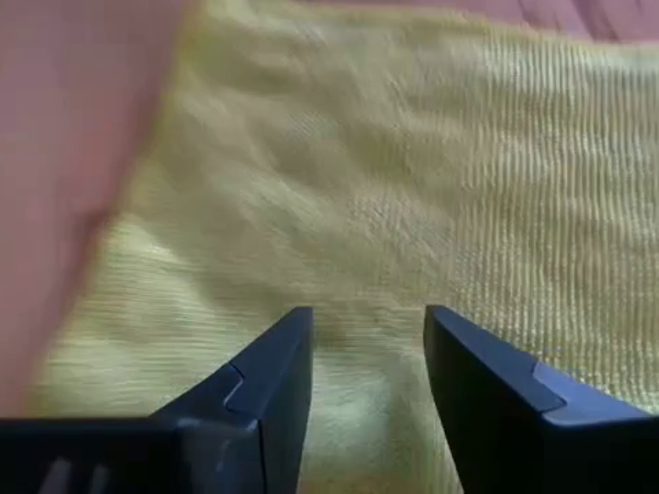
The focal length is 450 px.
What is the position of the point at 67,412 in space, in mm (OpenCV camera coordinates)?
(-66, 42, 112)

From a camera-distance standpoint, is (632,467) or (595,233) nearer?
(632,467)

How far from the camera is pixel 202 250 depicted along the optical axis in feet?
0.42

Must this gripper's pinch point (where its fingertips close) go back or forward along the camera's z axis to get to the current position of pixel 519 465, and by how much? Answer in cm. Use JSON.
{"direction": "back", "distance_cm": 4.6}

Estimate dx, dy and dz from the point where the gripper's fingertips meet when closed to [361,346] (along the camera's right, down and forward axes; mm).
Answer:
(-3, 7, 8)

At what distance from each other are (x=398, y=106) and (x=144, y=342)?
10.5 cm

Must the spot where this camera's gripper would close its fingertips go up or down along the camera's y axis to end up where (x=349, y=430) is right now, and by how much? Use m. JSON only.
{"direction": "down", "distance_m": 0.026}

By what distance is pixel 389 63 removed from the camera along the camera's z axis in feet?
0.49

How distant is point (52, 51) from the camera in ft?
0.54

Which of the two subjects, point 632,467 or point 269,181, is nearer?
point 632,467

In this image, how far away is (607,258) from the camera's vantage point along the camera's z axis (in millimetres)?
123

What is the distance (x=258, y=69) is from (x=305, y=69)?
0.64 inches

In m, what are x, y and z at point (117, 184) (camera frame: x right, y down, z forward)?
(-0.068, -0.020, 0.141)

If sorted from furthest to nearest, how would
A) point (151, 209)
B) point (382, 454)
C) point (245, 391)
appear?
point (151, 209) > point (382, 454) > point (245, 391)

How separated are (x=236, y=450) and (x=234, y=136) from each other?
11.4 centimetres

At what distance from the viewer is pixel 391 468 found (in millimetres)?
107

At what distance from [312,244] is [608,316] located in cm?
8.3

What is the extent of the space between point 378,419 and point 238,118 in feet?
0.33

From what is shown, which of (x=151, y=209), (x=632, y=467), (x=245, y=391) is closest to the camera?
(x=632, y=467)

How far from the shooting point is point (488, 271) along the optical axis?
123 millimetres

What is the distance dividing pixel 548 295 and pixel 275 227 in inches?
3.11

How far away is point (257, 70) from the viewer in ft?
0.50

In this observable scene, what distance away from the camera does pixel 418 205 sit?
132mm

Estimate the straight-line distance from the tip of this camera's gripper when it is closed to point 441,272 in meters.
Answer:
0.03

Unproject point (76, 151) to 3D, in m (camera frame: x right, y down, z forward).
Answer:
(-0.084, -0.032, 0.147)

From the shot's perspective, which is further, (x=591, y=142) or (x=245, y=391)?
(x=591, y=142)

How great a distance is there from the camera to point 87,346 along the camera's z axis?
120 millimetres
